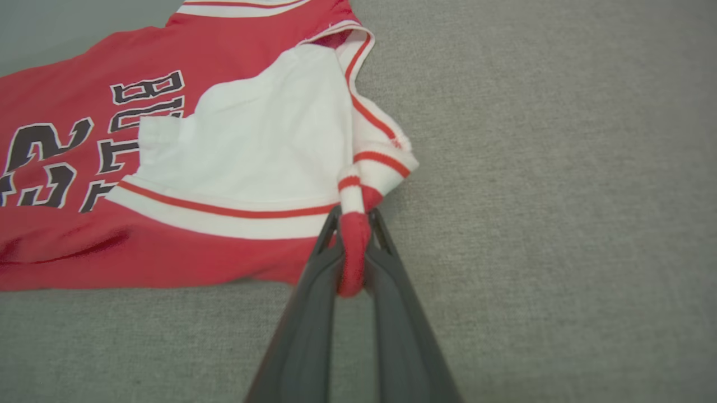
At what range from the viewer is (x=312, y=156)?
0.444 ft

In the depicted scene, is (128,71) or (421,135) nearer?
(421,135)

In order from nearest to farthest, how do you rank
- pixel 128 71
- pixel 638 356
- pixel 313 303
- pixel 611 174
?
pixel 313 303, pixel 638 356, pixel 611 174, pixel 128 71

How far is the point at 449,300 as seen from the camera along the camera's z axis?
0.12 meters

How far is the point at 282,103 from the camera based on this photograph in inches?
6.26

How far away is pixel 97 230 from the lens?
0.14 meters

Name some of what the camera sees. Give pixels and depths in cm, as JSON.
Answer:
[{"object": "garment", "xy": [224, 140], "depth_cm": 16.1}]

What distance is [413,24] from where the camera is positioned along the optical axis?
0.20m

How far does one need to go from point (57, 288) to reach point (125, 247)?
0.161 feet

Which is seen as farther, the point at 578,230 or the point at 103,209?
the point at 103,209

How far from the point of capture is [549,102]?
154 mm

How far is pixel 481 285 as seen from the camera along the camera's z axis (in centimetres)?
12.0

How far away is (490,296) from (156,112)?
0.24 m

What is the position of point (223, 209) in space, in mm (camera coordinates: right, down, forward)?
(-68, 6, 139)

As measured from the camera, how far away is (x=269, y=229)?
13.1 cm

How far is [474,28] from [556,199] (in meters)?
0.13

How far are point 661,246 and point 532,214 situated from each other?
5.8 centimetres

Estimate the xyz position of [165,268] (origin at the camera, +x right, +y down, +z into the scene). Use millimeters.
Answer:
(-98, 36, 138)
